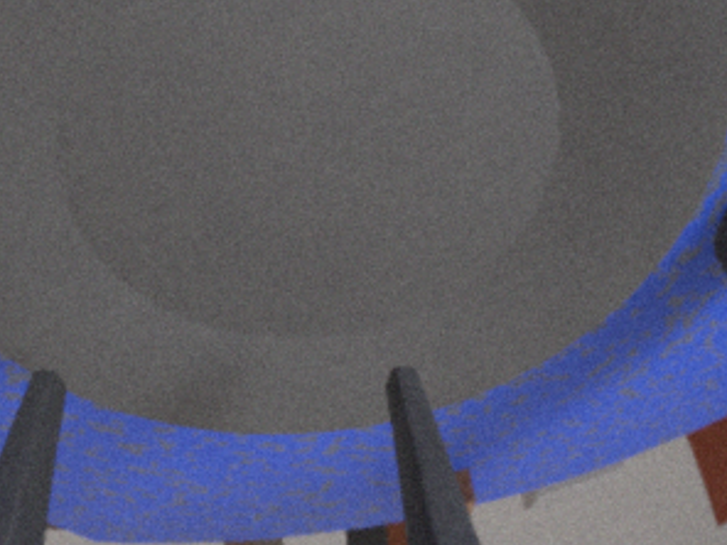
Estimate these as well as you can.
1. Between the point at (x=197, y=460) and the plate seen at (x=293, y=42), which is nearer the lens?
The plate seen at (x=293, y=42)
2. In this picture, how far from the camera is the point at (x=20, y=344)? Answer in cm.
Roughly 14.9 centimeters
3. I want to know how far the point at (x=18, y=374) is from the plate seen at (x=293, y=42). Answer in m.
Roughly 0.199 meters
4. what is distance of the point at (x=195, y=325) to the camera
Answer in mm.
Roughly 177 millimeters
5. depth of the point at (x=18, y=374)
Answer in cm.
Roughly 19.8 centimeters
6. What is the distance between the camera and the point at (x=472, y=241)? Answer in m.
Roughly 0.167 meters
